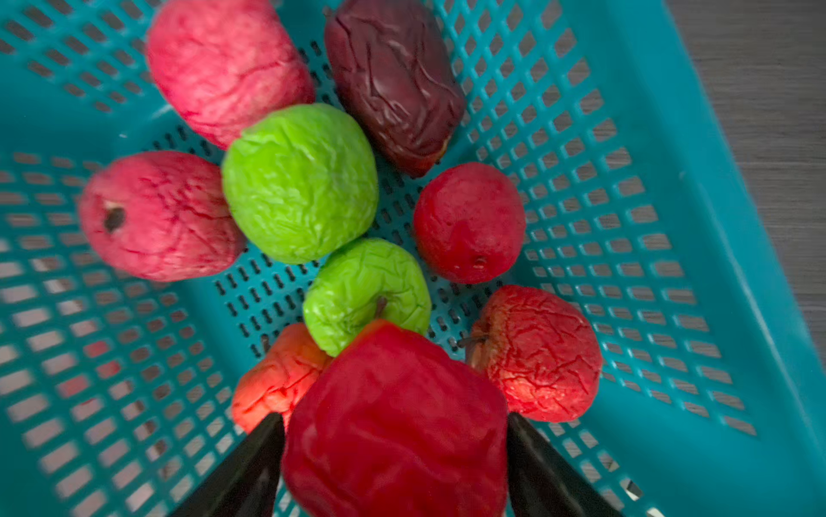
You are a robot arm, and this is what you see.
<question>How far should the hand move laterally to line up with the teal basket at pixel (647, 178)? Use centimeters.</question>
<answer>right 8.0 centimeters</answer>
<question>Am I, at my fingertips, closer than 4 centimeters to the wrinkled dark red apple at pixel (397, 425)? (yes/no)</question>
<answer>yes</answer>
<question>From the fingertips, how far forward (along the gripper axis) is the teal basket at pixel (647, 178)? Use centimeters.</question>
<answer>3.4 centimeters</answer>
